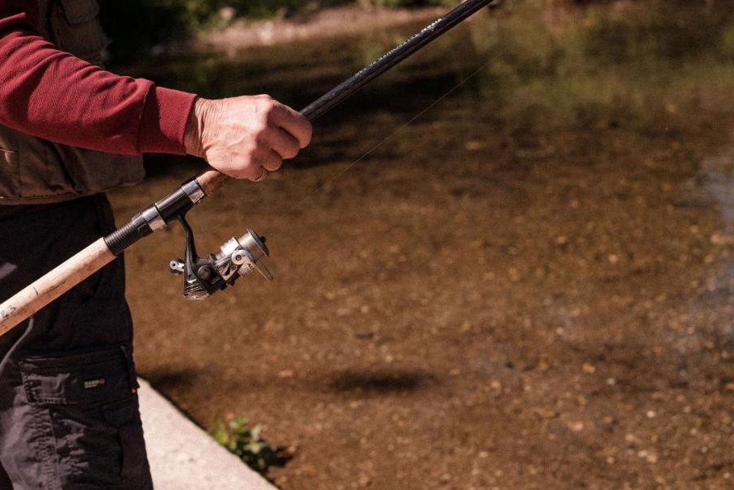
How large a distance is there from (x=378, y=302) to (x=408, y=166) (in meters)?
2.05

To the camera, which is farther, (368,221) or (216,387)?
(368,221)

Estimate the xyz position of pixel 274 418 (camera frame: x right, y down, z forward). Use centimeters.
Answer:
(-30, 57, 377)

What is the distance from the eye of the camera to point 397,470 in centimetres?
341

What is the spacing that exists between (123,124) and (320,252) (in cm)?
366

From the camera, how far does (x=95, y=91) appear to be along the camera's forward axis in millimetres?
1552

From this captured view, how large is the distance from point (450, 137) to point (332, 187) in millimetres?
1146

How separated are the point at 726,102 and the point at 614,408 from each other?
4.16 m

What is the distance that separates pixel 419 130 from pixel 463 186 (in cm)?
130

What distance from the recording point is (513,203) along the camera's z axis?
5.66 m

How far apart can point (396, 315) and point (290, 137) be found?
2.87m

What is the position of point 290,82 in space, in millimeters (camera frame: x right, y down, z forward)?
(-602, -1270, 8928)

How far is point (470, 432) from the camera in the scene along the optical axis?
11.7 feet

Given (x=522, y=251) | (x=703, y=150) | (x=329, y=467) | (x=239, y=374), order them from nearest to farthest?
(x=329, y=467), (x=239, y=374), (x=522, y=251), (x=703, y=150)

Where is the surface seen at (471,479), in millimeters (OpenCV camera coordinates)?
(300, 676, 3321)

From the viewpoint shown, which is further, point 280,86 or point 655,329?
point 280,86

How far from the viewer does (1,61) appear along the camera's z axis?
1531mm

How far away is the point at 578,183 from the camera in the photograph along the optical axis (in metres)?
5.90

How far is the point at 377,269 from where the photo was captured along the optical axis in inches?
195

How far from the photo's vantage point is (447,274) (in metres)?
4.83

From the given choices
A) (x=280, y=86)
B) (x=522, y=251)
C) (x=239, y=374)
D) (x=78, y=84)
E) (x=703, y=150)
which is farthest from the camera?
(x=280, y=86)

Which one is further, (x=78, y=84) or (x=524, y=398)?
(x=524, y=398)

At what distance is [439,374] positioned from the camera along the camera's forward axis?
395cm
